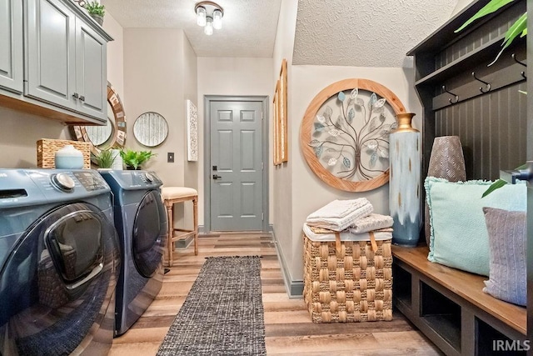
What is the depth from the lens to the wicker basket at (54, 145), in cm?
157.7
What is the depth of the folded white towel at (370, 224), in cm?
157.7
